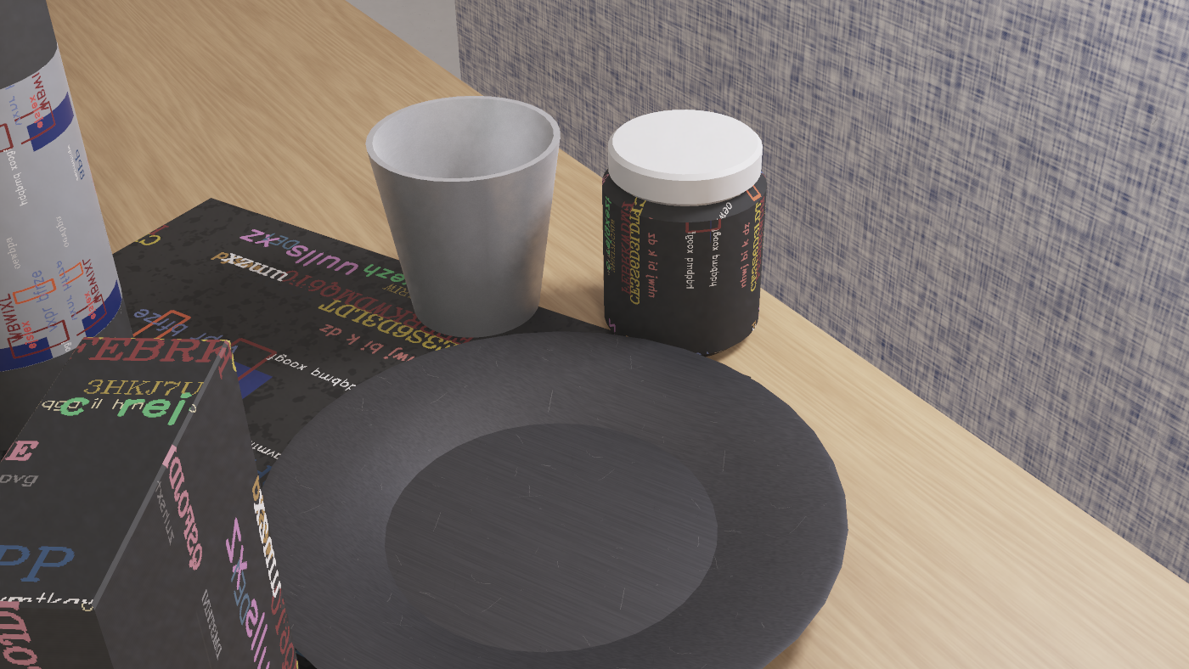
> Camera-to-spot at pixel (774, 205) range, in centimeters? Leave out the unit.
109.4
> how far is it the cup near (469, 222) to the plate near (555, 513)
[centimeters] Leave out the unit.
13.8
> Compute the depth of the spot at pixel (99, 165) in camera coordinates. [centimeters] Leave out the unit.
77.5
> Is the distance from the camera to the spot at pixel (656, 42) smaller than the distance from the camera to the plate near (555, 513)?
Nope.
